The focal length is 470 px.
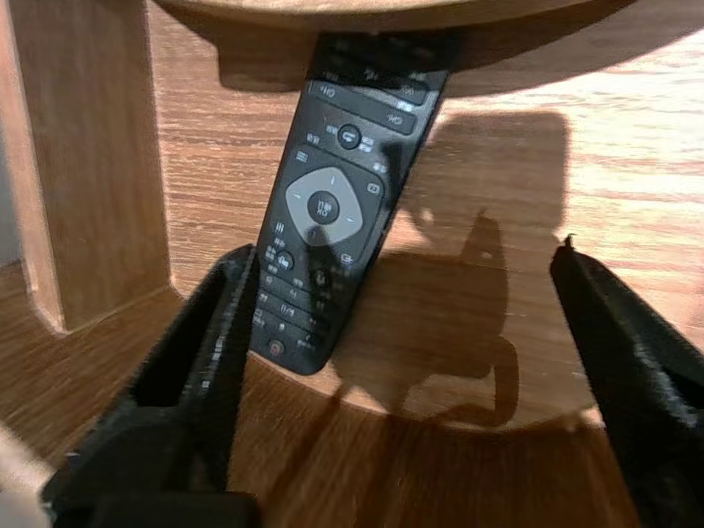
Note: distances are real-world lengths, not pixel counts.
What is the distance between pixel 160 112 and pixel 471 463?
207mm

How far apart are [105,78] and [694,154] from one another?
22.0 cm

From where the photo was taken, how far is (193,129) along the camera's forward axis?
0.215m

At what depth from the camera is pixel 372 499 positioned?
180mm

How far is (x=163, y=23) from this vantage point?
20.5 cm

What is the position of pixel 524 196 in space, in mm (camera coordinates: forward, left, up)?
(178, -65, 26)

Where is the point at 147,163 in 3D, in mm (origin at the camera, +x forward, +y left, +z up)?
(218, 94, 46)

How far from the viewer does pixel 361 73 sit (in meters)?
0.176

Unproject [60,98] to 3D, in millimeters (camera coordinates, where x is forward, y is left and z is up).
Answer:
(176, 109, 62)

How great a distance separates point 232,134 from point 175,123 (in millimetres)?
30

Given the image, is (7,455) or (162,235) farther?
(162,235)

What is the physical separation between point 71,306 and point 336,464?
126mm

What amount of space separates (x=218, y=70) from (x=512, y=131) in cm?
12.5

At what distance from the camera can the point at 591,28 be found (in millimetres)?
157

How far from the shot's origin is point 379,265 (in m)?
0.205

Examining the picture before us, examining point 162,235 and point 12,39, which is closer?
point 12,39

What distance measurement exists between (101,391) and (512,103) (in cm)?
19.1

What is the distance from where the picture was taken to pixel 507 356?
198 mm

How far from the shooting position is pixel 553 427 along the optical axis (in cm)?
20.0

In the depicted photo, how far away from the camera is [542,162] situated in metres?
0.173
